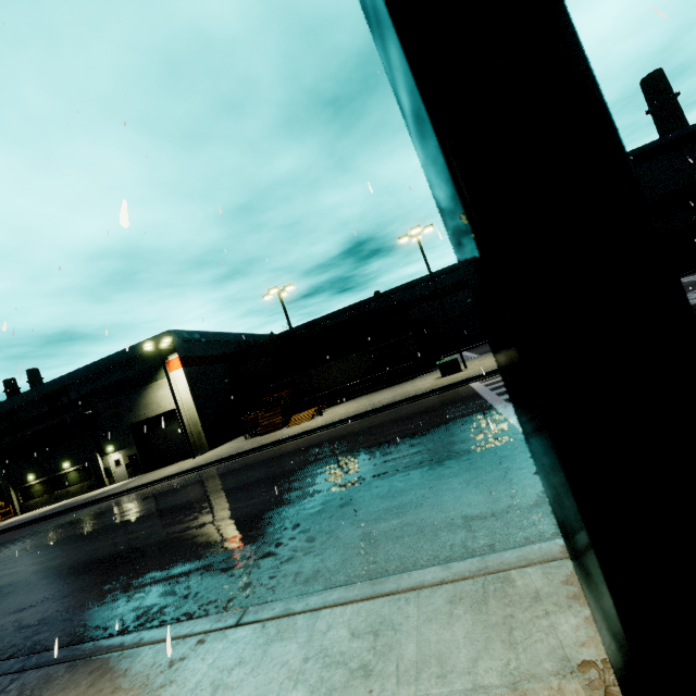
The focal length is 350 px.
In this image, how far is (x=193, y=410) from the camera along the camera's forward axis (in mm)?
29453

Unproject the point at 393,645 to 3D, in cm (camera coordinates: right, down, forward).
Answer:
(45, 294, 344)

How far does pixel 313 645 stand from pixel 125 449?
112 feet

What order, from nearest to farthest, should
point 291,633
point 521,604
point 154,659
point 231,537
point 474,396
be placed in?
point 521,604
point 291,633
point 154,659
point 231,537
point 474,396

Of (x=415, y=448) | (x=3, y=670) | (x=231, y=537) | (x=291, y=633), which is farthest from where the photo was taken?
(x=415, y=448)

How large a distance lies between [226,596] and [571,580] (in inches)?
211

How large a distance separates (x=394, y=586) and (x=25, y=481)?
4441 centimetres

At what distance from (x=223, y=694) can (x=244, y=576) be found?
3.01 m

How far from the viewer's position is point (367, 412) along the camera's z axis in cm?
2006

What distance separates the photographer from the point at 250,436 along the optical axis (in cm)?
2794

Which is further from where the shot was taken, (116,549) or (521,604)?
(116,549)

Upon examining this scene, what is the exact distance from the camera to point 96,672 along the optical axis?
15.4 feet

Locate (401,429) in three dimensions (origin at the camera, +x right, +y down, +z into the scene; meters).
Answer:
(2.13, 3.21, 13.77)

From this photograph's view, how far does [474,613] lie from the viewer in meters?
3.47

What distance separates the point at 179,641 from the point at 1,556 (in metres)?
20.1

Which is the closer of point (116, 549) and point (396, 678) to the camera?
point (396, 678)

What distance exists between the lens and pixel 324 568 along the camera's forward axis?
5.77m

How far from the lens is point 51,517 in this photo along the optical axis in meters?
24.7

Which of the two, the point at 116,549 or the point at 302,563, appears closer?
the point at 302,563

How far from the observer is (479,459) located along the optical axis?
8008 millimetres

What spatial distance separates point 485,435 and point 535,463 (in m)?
9.84

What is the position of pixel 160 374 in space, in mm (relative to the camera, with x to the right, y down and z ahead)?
(-16408, 2330, 30438)

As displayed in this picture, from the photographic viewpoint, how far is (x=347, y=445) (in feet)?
47.0
